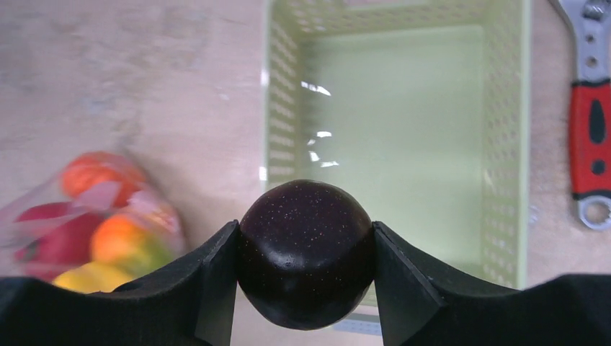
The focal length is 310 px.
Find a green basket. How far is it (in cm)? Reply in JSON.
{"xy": [395, 77], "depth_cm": 32.6}
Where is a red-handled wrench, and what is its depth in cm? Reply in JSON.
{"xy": [584, 14], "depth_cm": 28.0}
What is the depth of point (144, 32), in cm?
39.8
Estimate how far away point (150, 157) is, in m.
0.398
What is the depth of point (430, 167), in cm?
31.9
